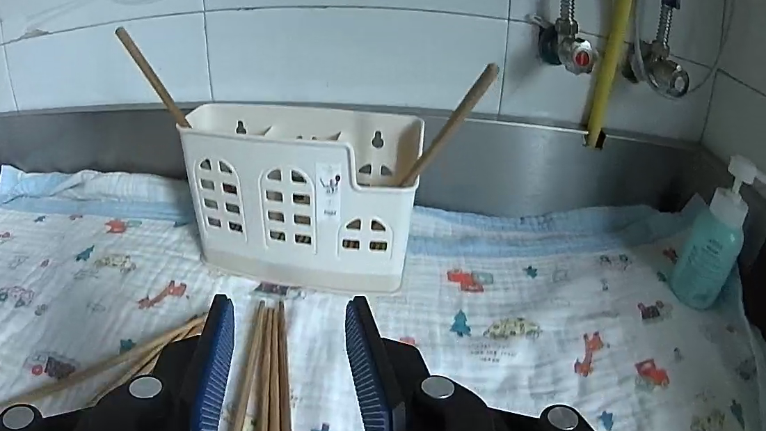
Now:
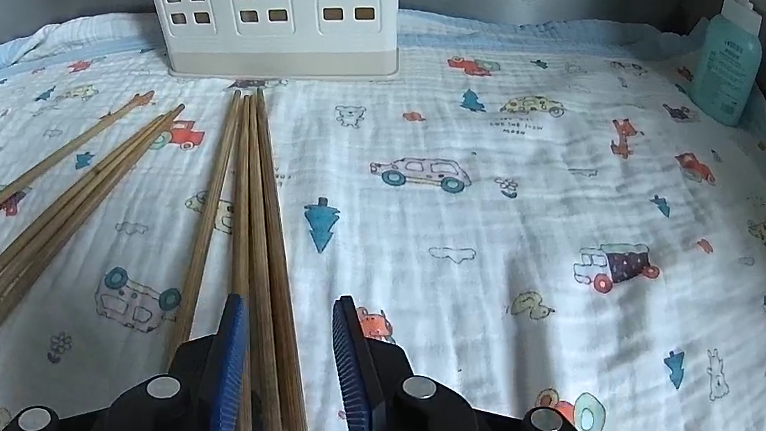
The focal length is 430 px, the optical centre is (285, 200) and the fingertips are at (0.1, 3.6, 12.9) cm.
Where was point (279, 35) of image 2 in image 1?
[302, 254]
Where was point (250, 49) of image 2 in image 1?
[275, 260]
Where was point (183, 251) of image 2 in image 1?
out of view
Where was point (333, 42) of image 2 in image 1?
[348, 265]
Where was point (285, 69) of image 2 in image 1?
[305, 280]
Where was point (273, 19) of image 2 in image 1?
[298, 241]
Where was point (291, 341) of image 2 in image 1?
out of view
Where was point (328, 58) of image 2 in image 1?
[343, 276]
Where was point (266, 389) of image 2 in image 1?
out of view
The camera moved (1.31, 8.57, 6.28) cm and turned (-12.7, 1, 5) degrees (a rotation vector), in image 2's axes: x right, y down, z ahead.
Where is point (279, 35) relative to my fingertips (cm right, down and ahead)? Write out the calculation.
Same point in image 1: (302, 254)
Lens distortion: too large to triangulate
Depth ≈ 30.0 cm
Right of the camera ≈ -0.4 cm
Down from the camera ≈ -12.2 cm
From the fingertips = (right, down, depth) − fingertips = (-0.4, -12.2, 30.0) − (0.1, 3.6, 12.9) = (-0.5, -15.8, 17.1) cm
Would the fingertips close on that exact spot? no
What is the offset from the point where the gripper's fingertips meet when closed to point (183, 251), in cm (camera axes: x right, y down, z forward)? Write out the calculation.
Same point in image 1: out of view, so can't triangulate
Depth ≈ 20.6 cm
Right of the camera = (x − centre x) × depth ÷ focal length = (183 − 285) × 20.6 ÷ 430 = -4.9 cm
Down from the camera = (y − centre y) × depth ÷ focal length = (251 − 200) × 20.6 ÷ 430 = 2.4 cm
From the fingertips = (right, down, depth) − fingertips = (-4.9, 2.4, 20.6) − (0.1, 3.6, 12.9) = (-5.0, -1.2, 7.7) cm
Would the fingertips close on that exact spot? no
